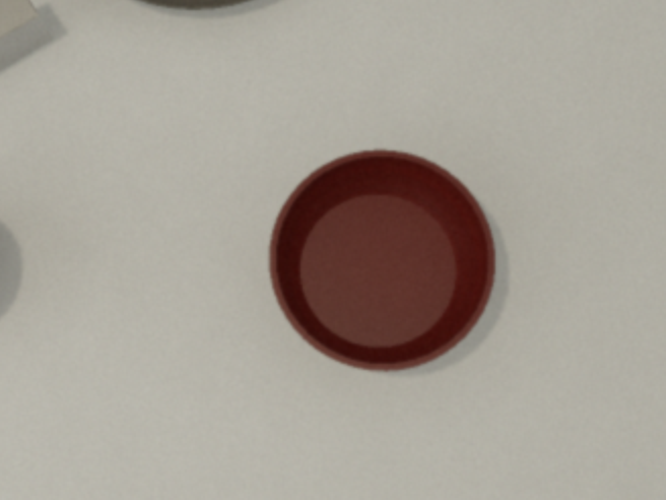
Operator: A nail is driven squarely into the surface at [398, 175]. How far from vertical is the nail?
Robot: 65°
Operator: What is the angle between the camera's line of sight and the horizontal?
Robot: 77°
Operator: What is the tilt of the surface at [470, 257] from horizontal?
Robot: 62°
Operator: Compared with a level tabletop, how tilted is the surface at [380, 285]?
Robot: 0°
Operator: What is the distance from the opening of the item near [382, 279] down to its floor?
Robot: 1 in
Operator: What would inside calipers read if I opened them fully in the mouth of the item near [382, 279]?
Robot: 4 in
